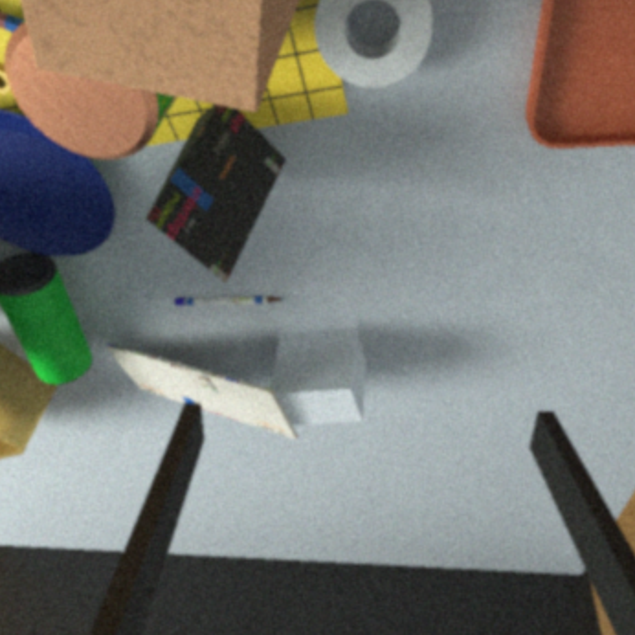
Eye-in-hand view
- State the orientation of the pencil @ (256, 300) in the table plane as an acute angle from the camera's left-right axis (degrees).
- ~8 deg
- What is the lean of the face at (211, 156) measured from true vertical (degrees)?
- ~14 deg
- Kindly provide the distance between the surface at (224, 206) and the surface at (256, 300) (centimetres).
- ~16cm
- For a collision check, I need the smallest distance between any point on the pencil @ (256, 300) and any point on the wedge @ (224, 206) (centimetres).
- ~12cm
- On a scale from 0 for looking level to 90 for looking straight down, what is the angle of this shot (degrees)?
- ~42 deg
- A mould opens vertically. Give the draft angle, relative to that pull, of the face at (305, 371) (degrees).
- ~0 deg
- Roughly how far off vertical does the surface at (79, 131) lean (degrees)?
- ~90 deg
